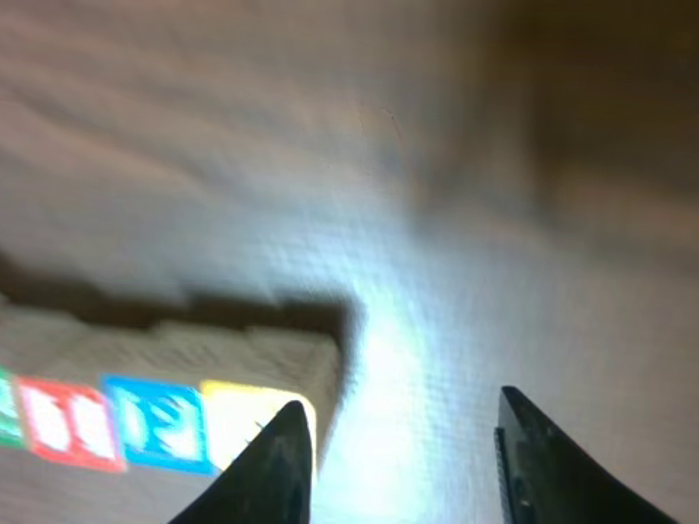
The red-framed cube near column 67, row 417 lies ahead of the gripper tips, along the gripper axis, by 3 centimeters.
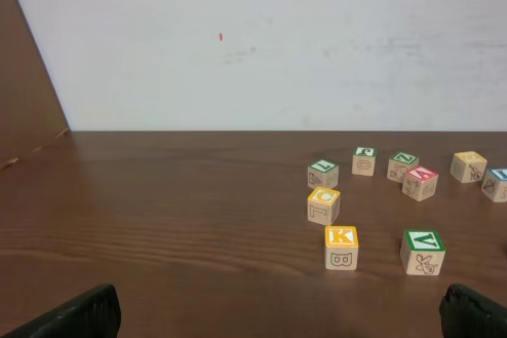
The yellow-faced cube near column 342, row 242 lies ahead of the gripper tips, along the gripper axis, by 18 centimeters.
